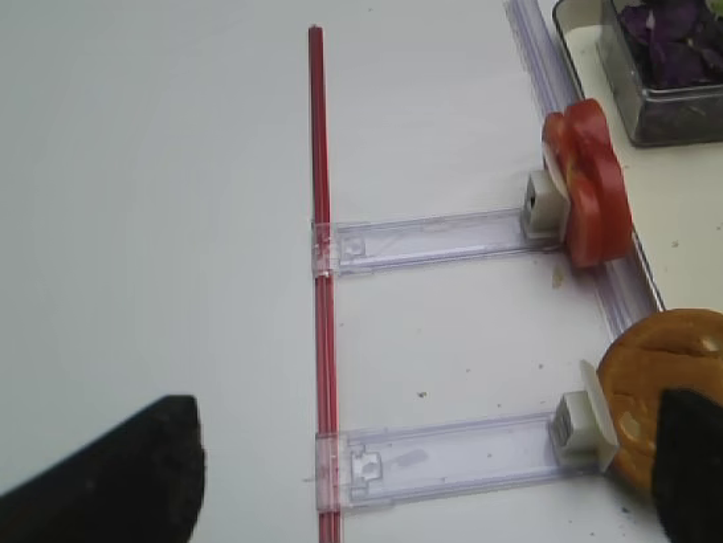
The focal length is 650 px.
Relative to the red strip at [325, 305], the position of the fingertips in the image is lower.
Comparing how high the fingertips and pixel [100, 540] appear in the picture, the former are higher.
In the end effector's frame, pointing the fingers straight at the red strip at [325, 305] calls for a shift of 5.8 centimetres left and 8.0 centimetres down.
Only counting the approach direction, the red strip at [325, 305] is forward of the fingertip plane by 25.1 centimetres.
